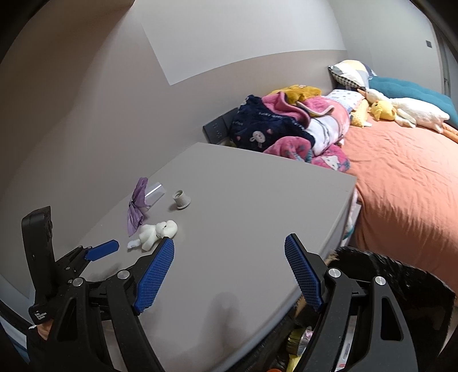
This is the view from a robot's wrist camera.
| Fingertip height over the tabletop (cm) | 8.8 |
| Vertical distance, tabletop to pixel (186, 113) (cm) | 10.4 |
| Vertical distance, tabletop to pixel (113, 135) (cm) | 17.4 |
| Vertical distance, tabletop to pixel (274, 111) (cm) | 1.7 |
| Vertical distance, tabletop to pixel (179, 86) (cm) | 19.7 |
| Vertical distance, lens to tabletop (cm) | 19.3 |
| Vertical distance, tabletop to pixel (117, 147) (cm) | 13.8 |
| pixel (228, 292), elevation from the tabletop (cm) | 0.0 |
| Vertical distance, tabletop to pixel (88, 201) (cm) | 7.3 |
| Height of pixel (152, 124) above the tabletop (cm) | 13.2 |
